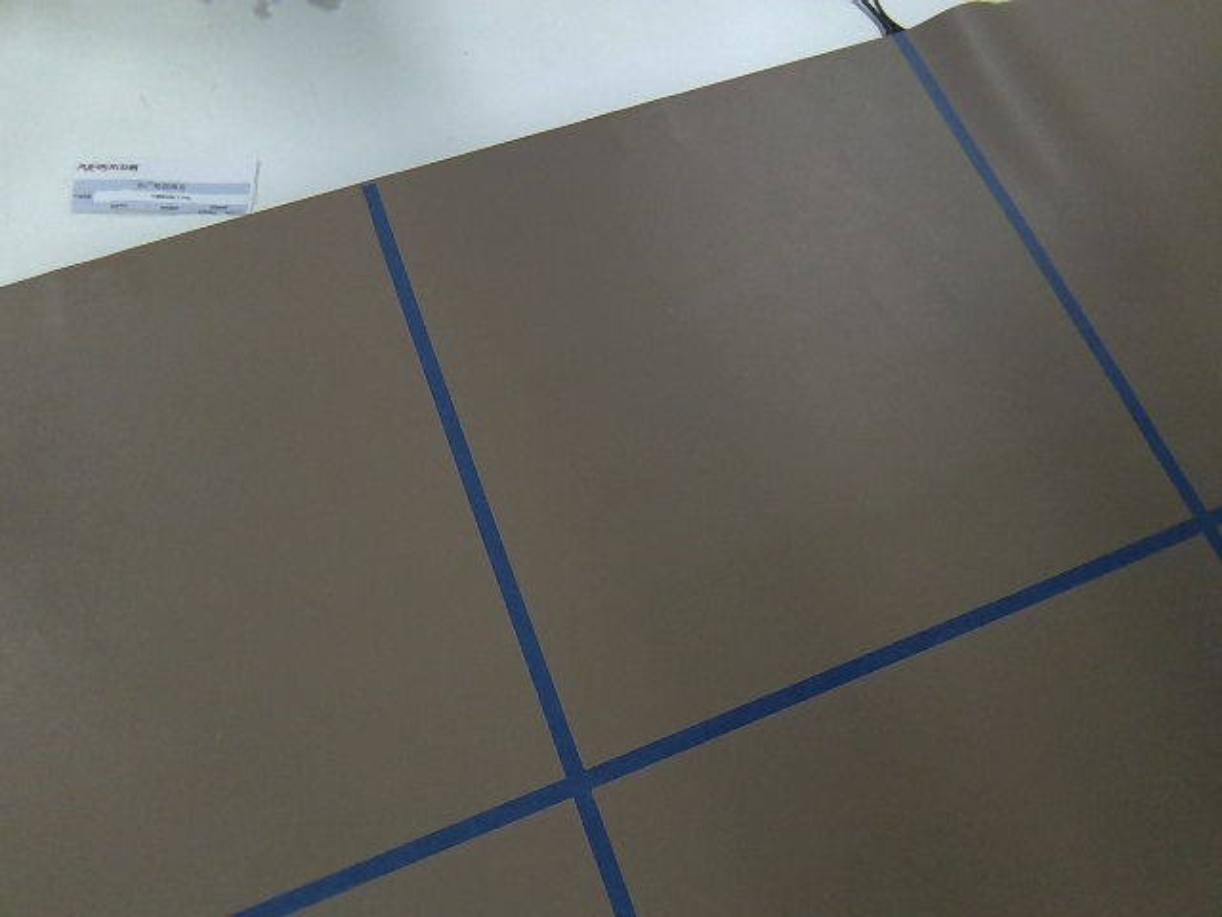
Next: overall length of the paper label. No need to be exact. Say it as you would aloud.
fourteen centimetres
